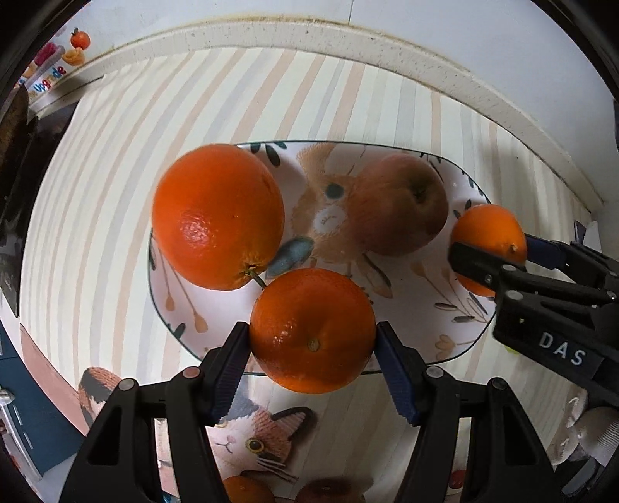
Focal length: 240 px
If only the left half of the picture were kept, would the part of the patterned plate at (457, 325) be cropped out?
Answer: Yes.
Dragging the patterned plate at (457, 325) to the right in the image: toward the centre or away from the centre?
Answer: Away from the centre.
